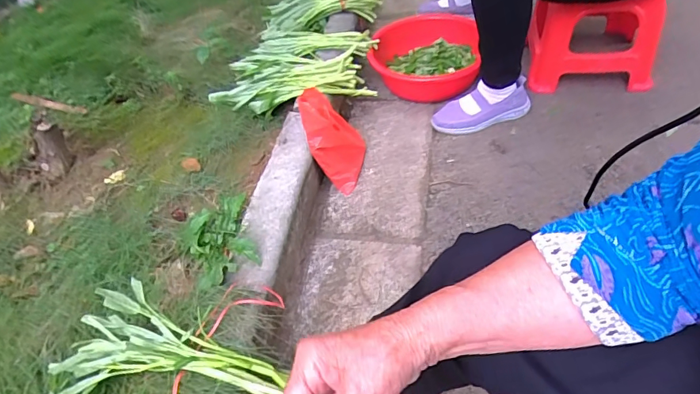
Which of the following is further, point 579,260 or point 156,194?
point 156,194

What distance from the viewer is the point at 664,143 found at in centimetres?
101.3

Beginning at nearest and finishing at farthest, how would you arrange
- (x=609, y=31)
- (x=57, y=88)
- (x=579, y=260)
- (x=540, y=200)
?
(x=579, y=260) < (x=540, y=200) < (x=609, y=31) < (x=57, y=88)

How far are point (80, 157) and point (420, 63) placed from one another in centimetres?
103.7

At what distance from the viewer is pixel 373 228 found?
1.007 m

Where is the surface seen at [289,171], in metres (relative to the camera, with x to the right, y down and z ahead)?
(-0.136, -0.056, 0.983)

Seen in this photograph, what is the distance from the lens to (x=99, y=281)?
0.847 metres

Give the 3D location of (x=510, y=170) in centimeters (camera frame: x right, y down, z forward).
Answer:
(39.5, -6.6, 108.3)

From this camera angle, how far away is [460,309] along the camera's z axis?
314 millimetres

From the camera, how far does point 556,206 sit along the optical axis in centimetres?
95.9

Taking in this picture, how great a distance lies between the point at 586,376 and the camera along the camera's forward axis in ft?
1.109

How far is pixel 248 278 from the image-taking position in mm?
791

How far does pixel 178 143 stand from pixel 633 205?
46.29 inches

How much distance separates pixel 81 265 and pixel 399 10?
1564 millimetres

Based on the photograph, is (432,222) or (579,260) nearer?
(579,260)

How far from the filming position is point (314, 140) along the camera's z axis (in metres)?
1.006

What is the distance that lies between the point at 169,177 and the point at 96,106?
554 mm

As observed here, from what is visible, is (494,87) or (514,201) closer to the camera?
(514,201)

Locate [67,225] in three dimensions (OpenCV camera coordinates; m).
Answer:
(-0.667, 0.067, 1.037)

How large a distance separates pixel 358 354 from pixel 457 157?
3.020 ft

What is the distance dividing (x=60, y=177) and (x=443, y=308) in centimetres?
119.5

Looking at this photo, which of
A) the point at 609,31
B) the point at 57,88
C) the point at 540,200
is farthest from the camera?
the point at 57,88

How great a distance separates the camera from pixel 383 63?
1.447m
